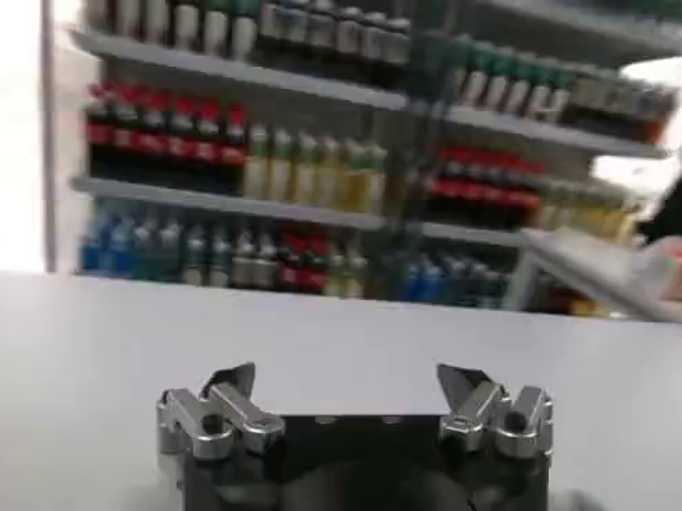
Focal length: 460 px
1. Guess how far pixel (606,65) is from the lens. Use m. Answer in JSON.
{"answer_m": 1.82}
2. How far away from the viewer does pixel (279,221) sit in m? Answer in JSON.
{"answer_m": 1.54}
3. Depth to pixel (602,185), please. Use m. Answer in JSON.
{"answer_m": 1.66}
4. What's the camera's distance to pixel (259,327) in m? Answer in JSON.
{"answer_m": 0.52}
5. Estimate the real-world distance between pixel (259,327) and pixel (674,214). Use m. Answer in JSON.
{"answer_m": 1.41}
